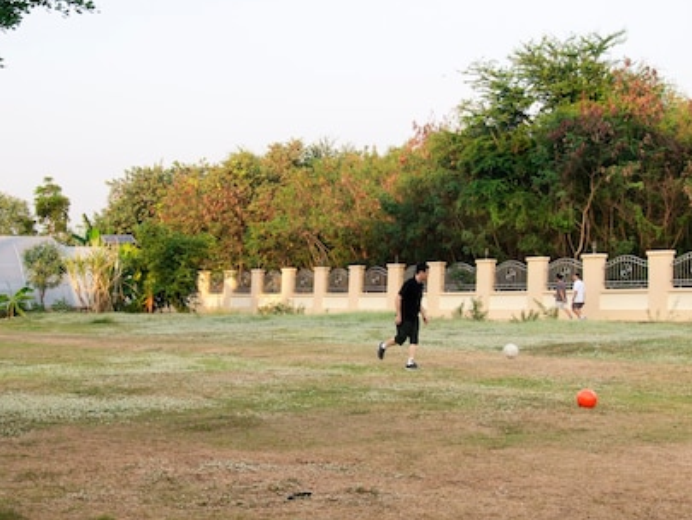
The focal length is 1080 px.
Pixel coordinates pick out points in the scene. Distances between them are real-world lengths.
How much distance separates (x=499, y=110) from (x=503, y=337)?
18.2m

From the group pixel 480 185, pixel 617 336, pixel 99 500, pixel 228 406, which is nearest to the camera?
pixel 99 500

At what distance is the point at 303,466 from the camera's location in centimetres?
957

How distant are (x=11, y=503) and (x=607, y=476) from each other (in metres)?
4.88

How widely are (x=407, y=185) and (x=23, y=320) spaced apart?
17870mm

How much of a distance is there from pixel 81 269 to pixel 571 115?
26.4m

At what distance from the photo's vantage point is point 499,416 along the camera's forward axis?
13.1 m

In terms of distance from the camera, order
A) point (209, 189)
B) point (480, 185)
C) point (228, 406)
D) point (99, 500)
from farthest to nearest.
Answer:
point (209, 189) → point (480, 185) → point (228, 406) → point (99, 500)

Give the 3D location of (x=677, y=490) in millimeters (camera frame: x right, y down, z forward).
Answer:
(2594, 1801, 8682)

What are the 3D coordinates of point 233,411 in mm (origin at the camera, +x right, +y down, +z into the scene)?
(-1413, 1894, 13456)

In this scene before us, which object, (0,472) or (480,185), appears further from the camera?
(480,185)

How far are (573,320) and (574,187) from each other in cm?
906

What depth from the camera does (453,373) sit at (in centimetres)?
1891

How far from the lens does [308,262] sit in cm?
5729

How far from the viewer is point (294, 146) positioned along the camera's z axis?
75689mm

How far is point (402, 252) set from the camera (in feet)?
163

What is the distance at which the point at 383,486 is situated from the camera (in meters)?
8.63

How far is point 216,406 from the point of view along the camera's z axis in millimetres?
13947

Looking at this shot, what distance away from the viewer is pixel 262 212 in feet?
209

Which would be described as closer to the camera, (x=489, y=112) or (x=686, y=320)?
(x=686, y=320)

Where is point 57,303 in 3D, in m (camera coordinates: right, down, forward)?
(-15.23, 2.31, 56.00)

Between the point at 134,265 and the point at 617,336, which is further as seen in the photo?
the point at 134,265

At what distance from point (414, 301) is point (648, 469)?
10.3 metres
